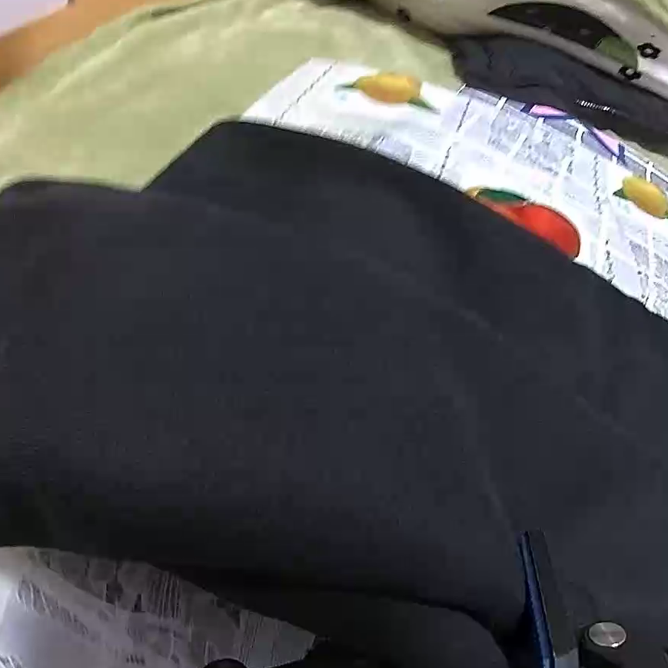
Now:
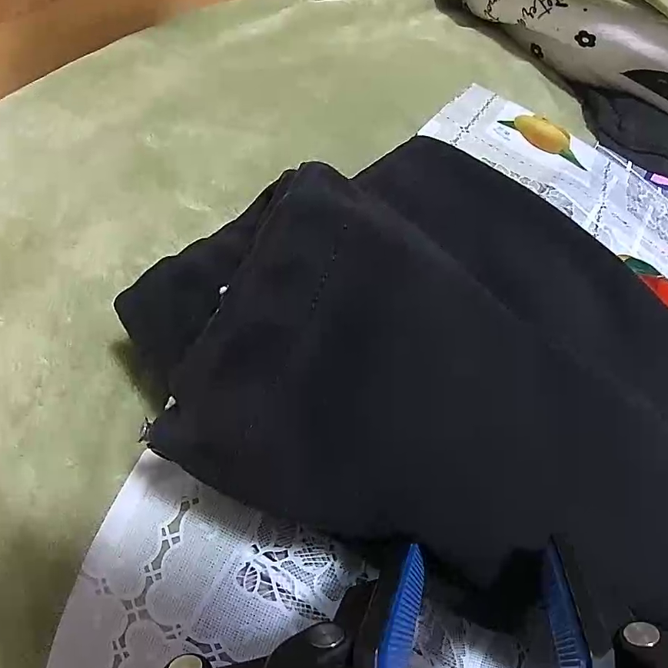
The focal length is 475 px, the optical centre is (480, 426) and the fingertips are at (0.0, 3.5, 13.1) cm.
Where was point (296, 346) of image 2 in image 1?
out of view
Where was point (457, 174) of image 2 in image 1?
[258, 145]
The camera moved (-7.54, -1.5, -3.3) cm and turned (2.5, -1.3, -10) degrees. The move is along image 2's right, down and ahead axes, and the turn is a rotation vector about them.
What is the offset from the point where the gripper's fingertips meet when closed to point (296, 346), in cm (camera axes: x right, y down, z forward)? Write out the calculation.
In image 1: out of view, so can't triangulate
Estimated depth ≈ 12.0 cm
Right of the camera ≈ -5.0 cm
Down from the camera ≈ -2.2 cm
From the fingertips = (right, down, depth) - fingertips = (-5.0, -2.2, 12.0) - (0.0, 3.5, 13.1) = (-5.0, -5.7, -1.1) cm
Between the fingers? no
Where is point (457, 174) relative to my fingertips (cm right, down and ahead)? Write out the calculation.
In image 1: (258, 145)
Lens distortion: too large to triangulate
Estimated depth ≈ 23.6 cm
Right of the camera ≈ -1.2 cm
Down from the camera ≈ -14.0 cm
From the fingertips = (right, down, depth) - fingertips = (-1.2, -14.0, 23.6) - (0.0, 3.5, 13.1) = (-1.2, -17.5, 10.5) cm
Between the fingers? no
